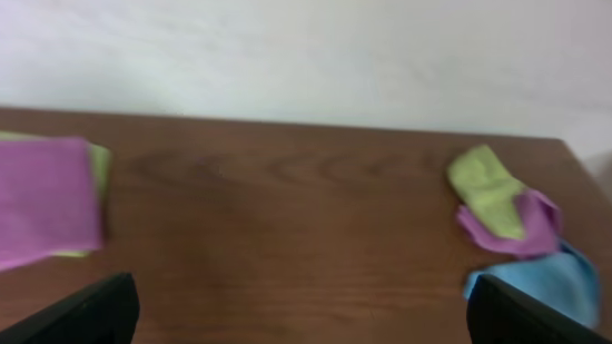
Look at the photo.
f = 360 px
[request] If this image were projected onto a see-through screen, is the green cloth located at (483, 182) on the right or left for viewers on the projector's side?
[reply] Right
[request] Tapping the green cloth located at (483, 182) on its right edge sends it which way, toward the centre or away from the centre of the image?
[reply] Toward the centre
